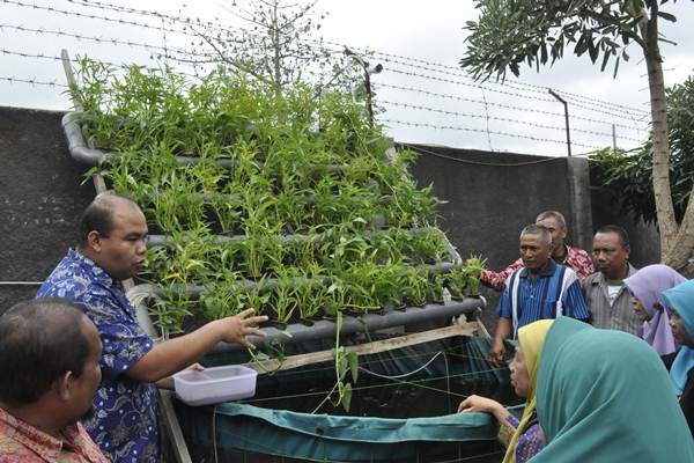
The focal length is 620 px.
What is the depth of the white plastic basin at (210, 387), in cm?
212.7
